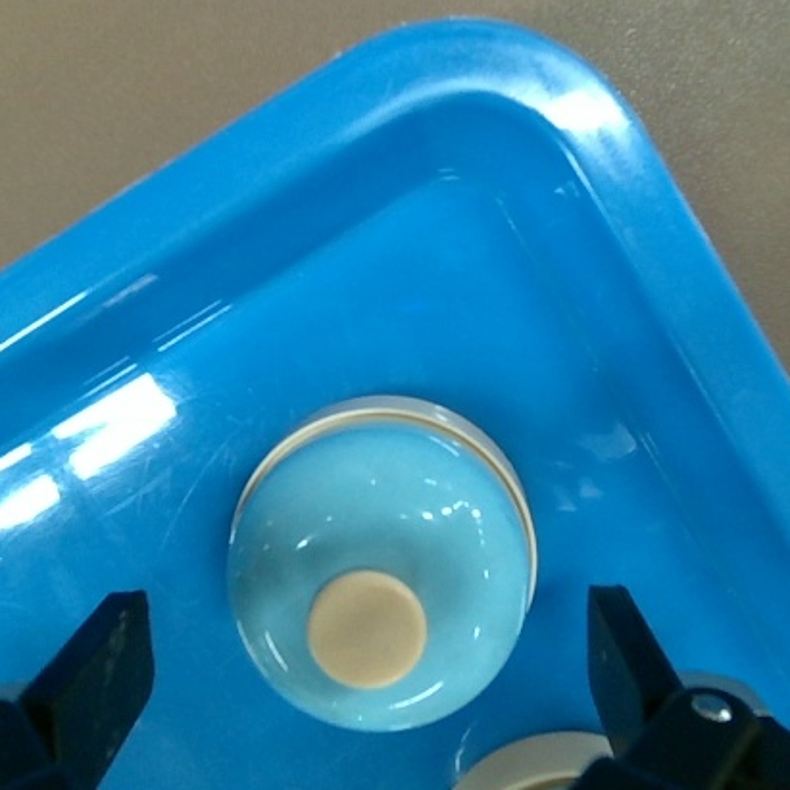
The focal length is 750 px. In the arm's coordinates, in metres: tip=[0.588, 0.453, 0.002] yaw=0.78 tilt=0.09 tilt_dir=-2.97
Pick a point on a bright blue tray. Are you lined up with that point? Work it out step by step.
Bright blue tray: at (673, 260)
Going straight down, the gripper lands at: (368, 602)
Gap right in the image ≈ 0.058 m
Gap up in the image ≈ 0.073 m
Image right, in the arm's axes = (cos(yaw), sin(yaw)) = (cos(0.78), sin(0.78)) = (0.711, 0.703)
Image up, in the arm's axes = (-sin(yaw), cos(yaw)) = (-0.703, 0.711)
Move = gap right * image right + gap up * image up = 0.058 * (0.711, 0.703) + 0.073 * (-0.703, 0.711) = (-0.010, 0.093) m
Target = tip + move = (0.588, 0.453) + (-0.010, 0.093) = (0.578, 0.546) m
Length of the move = sqrt((-0.010)^2 + 0.093^2) = 0.094 m
Lined up (within 0.02 m)? 0.094 >= 0.02, so no
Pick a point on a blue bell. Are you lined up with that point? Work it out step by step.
Blue bell: at (381, 562)
Going straight down, the gripper lands at: (368, 602)
Gap right in the image ≈ 0.008 m
Gap up in the image ≈ 0.022 m
Image right, in the arm's axes = (cos(yaw), sin(yaw)) = (cos(0.78), sin(0.78)) = (0.711, 0.703)
Image up, in the arm's axes = (-sin(yaw), cos(yaw)) = (-0.703, 0.711)
Move = gap right * image right + gap up * image up = 0.008 * (0.711, 0.703) + 0.022 * (-0.703, 0.711) = (-0.010, 0.021) m
Target = tip + move = (0.588, 0.453) + (-0.010, 0.021) = (0.578, 0.474) m
Length of the move = sqrt((-0.010)^2 + 0.021^2) = 0.023 m
Lined up (within 0.02 m)? 0.023 >= 0.02, so no
